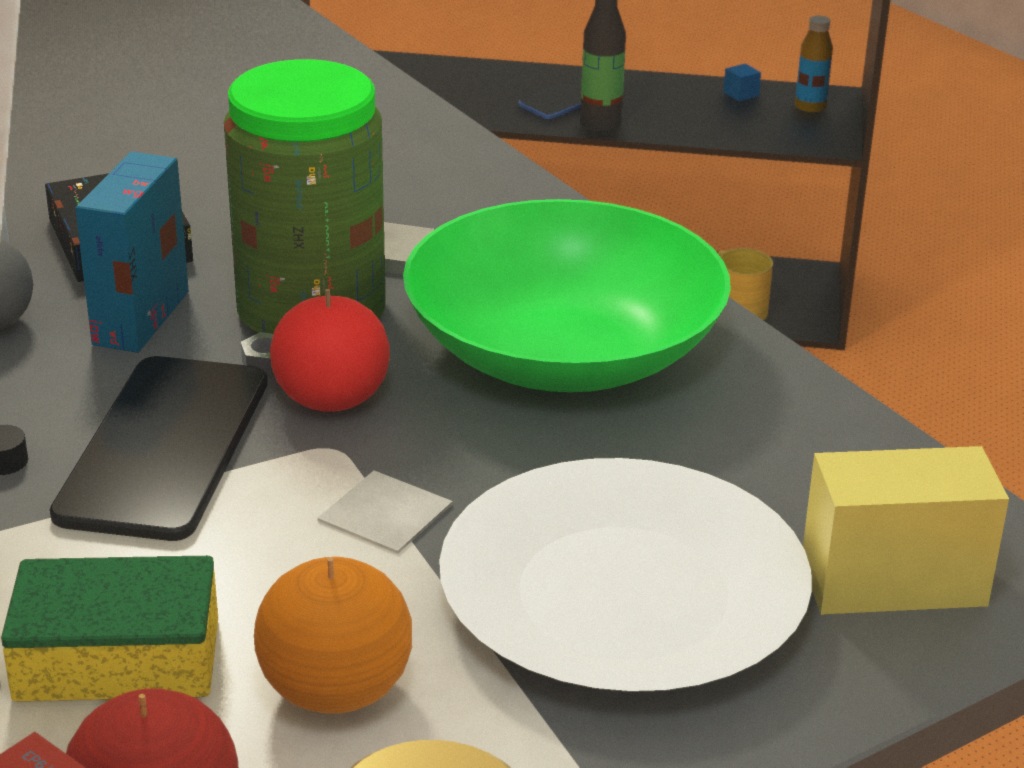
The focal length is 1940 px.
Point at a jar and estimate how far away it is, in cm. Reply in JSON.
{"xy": [304, 188], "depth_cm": 107.1}
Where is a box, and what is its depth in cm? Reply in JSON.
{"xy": [133, 251], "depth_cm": 109.3}
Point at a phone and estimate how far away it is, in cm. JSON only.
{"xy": [160, 449], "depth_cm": 102.8}
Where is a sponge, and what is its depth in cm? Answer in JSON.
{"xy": [110, 627], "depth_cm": 86.0}
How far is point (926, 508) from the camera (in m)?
0.907
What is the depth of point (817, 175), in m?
3.371
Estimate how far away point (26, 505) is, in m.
0.999
